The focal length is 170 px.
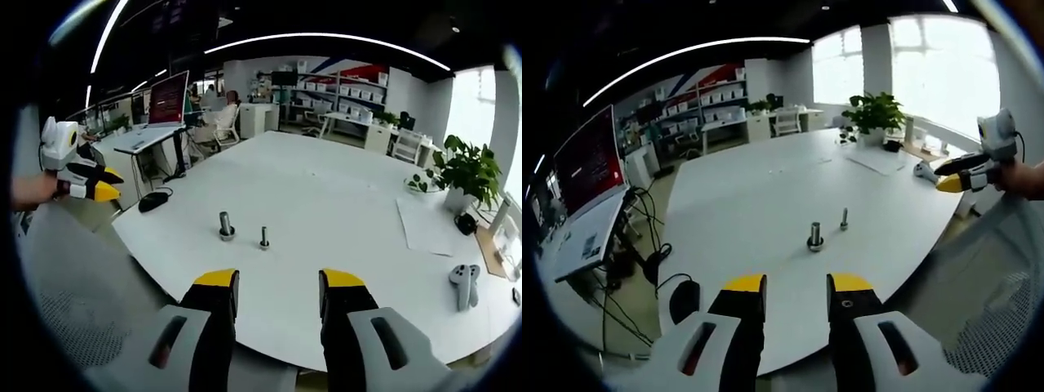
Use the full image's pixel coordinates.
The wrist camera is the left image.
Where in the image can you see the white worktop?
(342,196)

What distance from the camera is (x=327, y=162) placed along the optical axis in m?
0.766

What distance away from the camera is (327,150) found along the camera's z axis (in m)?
0.913

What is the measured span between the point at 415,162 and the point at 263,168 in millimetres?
3111

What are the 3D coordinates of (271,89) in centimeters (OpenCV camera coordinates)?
(-3.0, -300.0, 427.1)

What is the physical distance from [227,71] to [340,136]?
447.8cm

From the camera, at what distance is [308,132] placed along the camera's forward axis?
14.721ft

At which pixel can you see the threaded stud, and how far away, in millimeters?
(263, 238), 338 millimeters

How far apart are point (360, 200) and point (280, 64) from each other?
20.241ft

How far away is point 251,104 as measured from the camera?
3.543 meters

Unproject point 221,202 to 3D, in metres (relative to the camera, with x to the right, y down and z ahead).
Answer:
(-0.151, 0.022, 0.484)

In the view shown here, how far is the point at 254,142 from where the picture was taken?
972mm

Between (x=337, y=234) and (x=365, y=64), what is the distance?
6.116 m

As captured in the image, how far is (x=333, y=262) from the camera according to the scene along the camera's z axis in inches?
12.61

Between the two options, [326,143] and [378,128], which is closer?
[326,143]

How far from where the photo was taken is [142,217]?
40.0 centimetres

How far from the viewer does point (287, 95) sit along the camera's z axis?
13.615ft

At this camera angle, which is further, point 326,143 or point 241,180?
point 326,143

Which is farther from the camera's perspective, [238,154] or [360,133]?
[360,133]

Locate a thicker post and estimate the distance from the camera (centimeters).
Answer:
(226, 226), 35.0 centimeters
